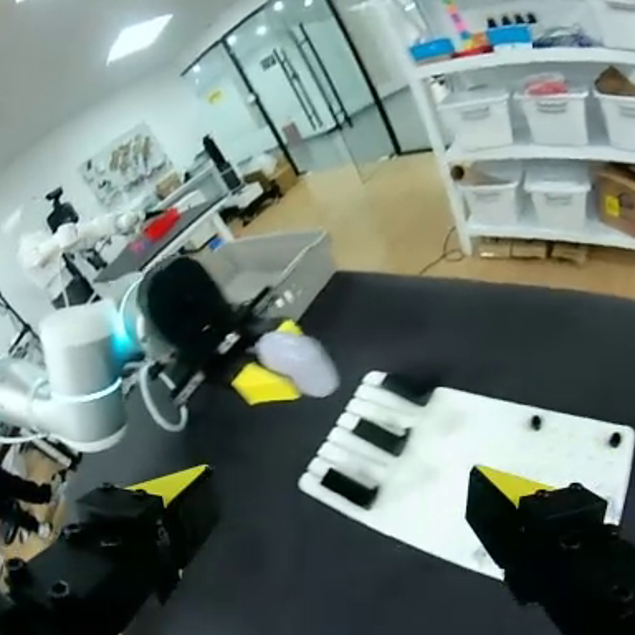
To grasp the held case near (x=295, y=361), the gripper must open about 3 cm.
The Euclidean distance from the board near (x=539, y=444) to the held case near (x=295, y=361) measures 22 cm.
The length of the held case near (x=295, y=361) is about 6 cm.
